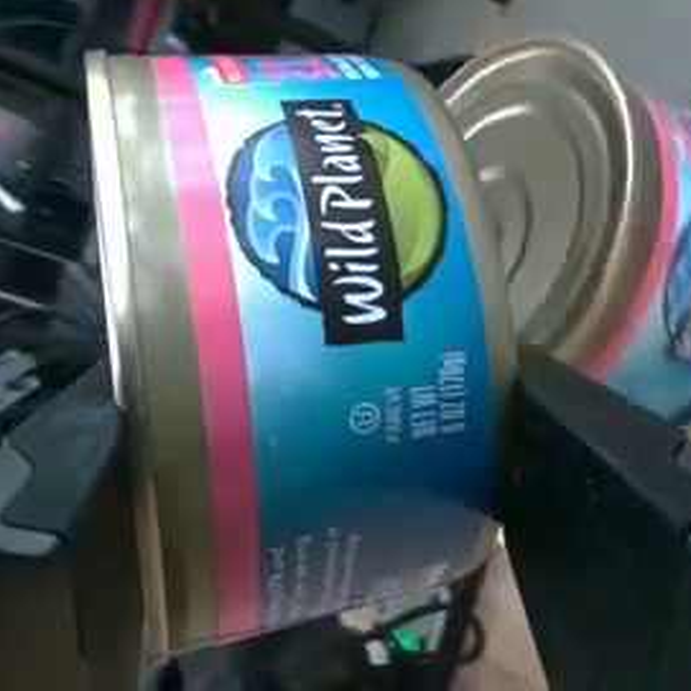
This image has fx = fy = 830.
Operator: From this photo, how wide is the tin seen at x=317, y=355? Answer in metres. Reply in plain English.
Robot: Approximately 0.043m.
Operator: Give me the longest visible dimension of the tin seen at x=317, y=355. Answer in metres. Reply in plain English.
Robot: Roughly 0.066m at its longest.
